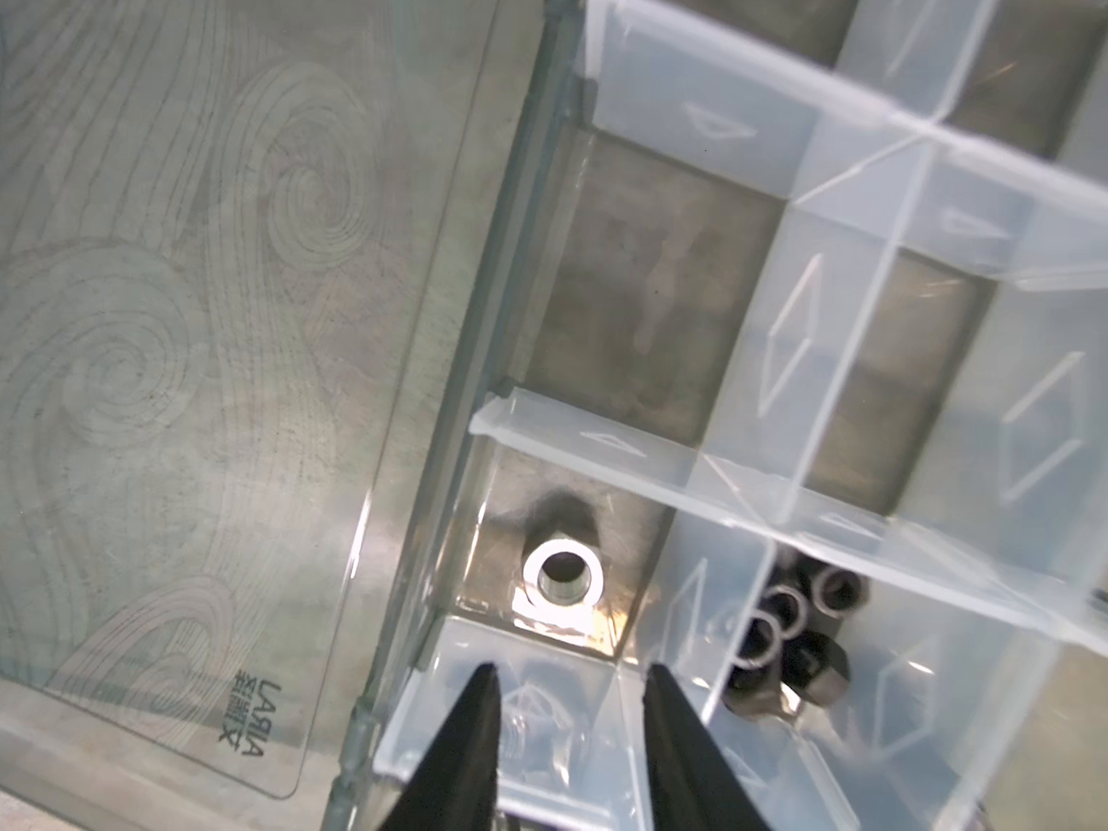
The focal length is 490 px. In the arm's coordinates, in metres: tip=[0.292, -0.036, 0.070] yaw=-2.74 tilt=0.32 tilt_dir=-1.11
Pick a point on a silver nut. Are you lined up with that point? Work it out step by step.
Silver nut: at (560, 572)
Where the gripper would land: (570, 561)
Offset right in the picture ≈ -0.003 m
Offset up in the picture ≈ -0.007 m
Picture right, in the arm's axes = (cos(yaw), sin(yaw)) = (cos(-2.74), sin(-2.74)) = (-0.920, -0.391)
Picture up, in the arm's axes = (-sin(yaw), cos(yaw)) = (0.391, -0.920)
Move = offset right * picture right + offset up * picture up = -0.003 * (-0.920, -0.391) + (-0.007) * (0.391, -0.920) = (0.000, 0.008) m
New position = tip + move = (0.292, -0.036) + (0.000, 0.008) = (0.292, -0.028) m
Length of the move = sqrt(0.000^2 + 0.008^2) = 0.008 m
Lined up (within 0.02 m)? 0.008 < 0.02, so yes
